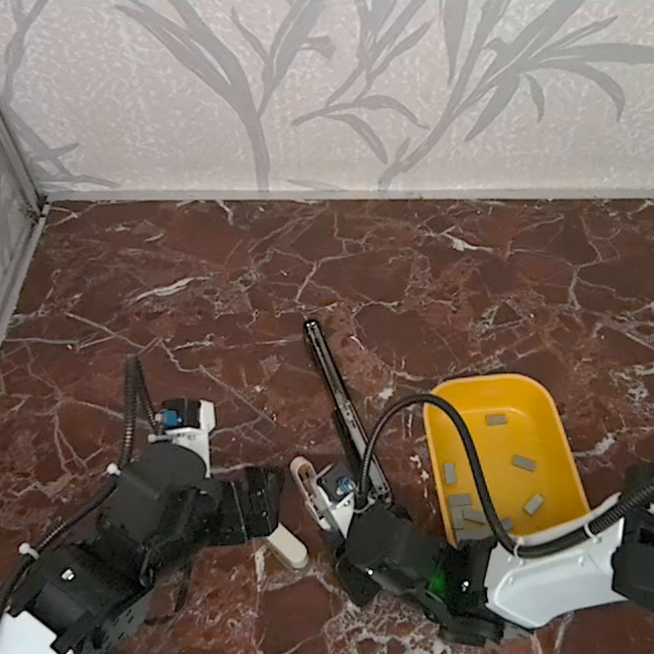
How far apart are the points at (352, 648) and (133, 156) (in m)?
0.810
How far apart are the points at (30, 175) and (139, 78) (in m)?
0.276
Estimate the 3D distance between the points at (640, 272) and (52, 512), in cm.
89.4
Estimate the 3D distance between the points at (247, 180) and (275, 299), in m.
0.256
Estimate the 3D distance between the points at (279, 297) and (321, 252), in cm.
11.1
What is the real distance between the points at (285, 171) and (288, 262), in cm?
18.1
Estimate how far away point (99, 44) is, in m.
1.056
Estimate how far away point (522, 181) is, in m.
1.272
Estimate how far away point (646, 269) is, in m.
1.155
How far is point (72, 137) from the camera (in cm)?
118.3
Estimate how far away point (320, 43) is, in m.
1.060
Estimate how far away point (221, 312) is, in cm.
108.9
